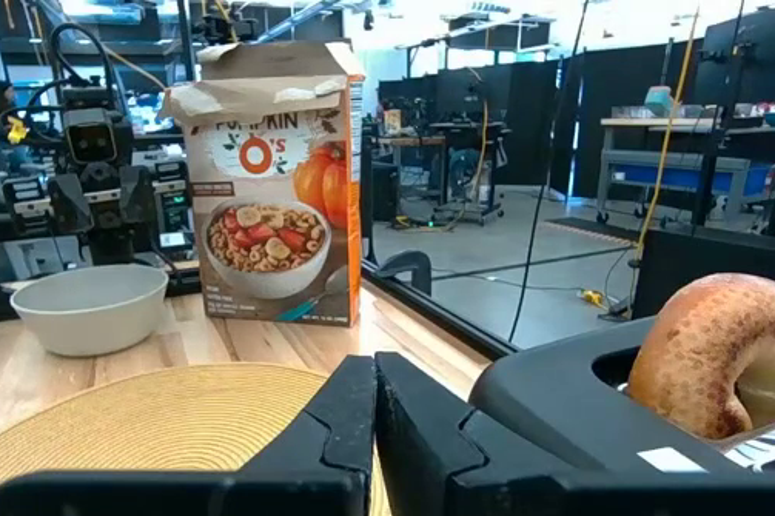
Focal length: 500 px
lateral offset of the bagel located at (712, 362) from the gripper fingers, in mm? Right 118 millimeters
From the tips of the fingers, how far forward along the approach axis is the bagel located at (712, 362), in mm? 50 millimeters
